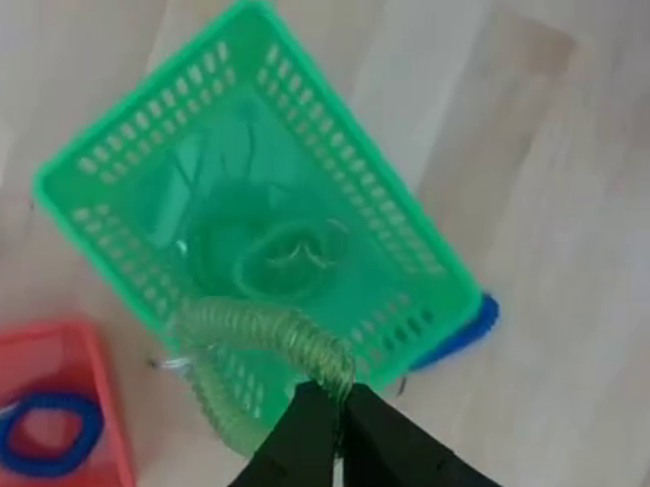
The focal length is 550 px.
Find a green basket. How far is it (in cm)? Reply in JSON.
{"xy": [227, 193], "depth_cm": 26.4}
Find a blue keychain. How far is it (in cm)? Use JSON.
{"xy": [55, 465], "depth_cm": 27.3}
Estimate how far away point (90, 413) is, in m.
0.271
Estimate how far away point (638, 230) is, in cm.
28.3
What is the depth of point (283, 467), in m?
0.070
